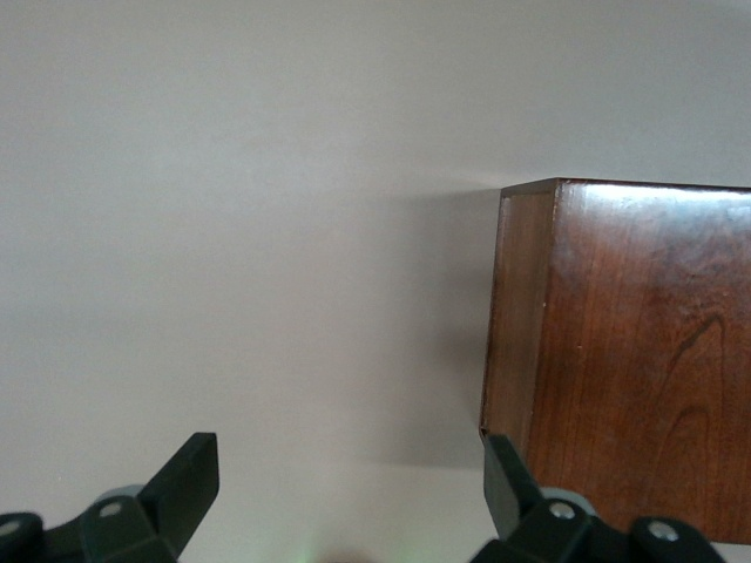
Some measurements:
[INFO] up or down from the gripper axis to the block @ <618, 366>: down
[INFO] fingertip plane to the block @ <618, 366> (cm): 25.5
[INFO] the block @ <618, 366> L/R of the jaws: right
